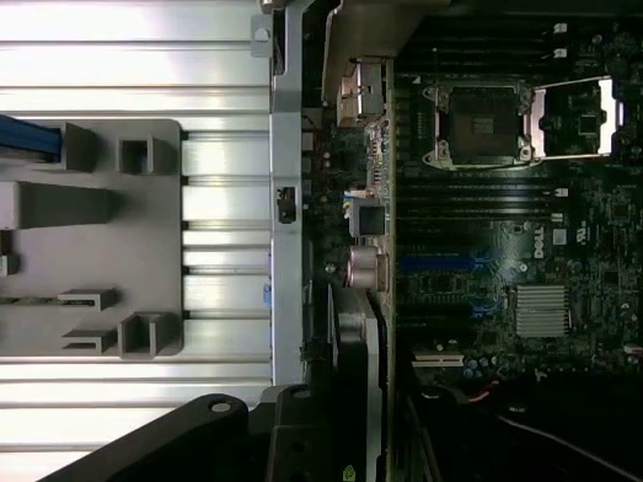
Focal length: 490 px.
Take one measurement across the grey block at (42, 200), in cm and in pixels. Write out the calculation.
Real size ~ 2.8 cm
Edge pixels: (42, 183), (42, 226)
Size in the image = 226 - 183 = 43 px
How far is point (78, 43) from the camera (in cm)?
42.4
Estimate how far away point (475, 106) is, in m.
0.410
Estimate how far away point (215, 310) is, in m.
0.433
